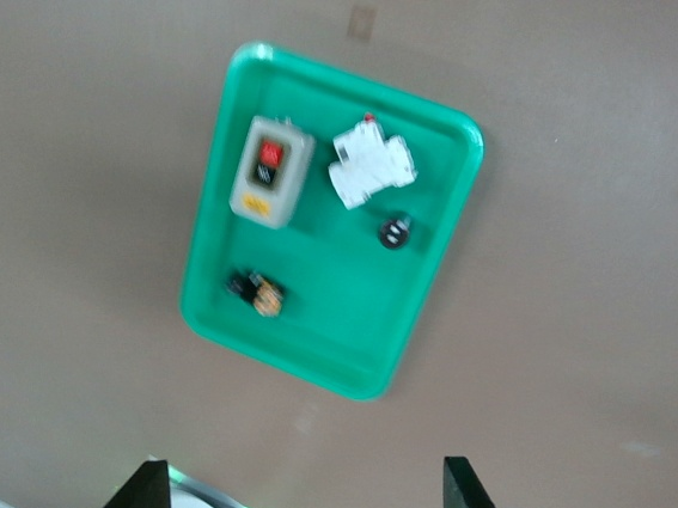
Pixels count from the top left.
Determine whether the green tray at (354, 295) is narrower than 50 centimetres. yes
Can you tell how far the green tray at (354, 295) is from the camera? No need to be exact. 0.53 metres.
